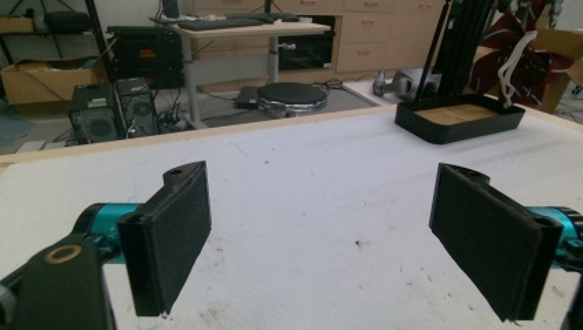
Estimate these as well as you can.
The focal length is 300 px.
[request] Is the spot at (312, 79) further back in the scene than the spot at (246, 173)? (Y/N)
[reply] Y
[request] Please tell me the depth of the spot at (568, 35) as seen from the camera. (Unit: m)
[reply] 1.88 m
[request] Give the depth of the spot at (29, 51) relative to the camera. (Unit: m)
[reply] 2.39 m
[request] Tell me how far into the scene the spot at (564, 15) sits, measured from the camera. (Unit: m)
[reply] 2.99 m
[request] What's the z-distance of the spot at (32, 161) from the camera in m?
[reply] 0.35 m
